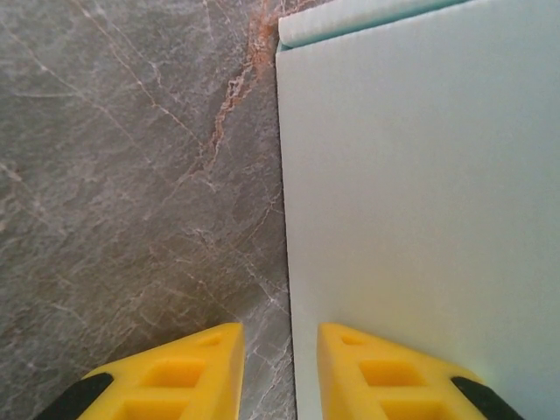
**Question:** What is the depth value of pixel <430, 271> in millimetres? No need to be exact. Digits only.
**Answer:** 67

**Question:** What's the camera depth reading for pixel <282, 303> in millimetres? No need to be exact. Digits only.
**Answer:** 108

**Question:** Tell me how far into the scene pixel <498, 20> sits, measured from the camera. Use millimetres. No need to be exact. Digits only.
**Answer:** 52

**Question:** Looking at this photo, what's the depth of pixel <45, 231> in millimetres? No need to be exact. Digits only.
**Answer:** 64

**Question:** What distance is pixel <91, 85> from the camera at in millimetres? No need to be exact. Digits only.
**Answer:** 64

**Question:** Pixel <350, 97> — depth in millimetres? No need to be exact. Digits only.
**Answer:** 73

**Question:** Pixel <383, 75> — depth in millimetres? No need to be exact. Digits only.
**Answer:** 66

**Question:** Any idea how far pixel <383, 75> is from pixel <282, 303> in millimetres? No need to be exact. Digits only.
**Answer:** 71

